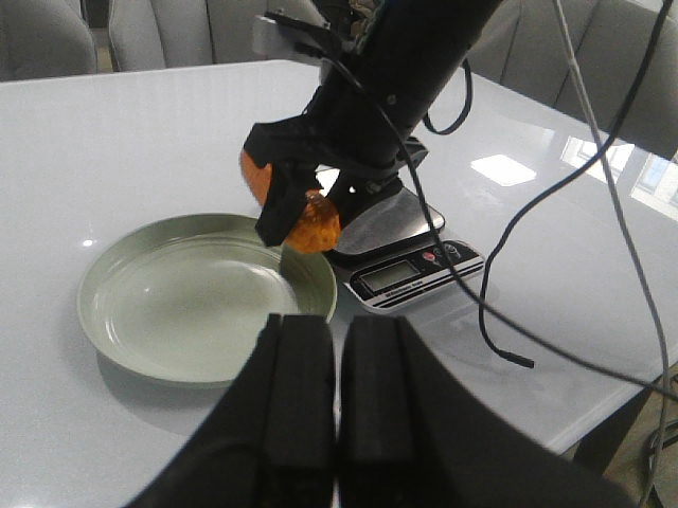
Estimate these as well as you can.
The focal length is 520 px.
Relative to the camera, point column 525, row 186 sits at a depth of 68.7cm.
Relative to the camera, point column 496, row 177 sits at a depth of 70.0cm.
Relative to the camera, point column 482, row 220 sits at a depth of 60.5cm.
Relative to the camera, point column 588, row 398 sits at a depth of 40.7cm.
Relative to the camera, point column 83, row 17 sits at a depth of 98.0cm.
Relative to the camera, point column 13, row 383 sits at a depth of 35.4cm.
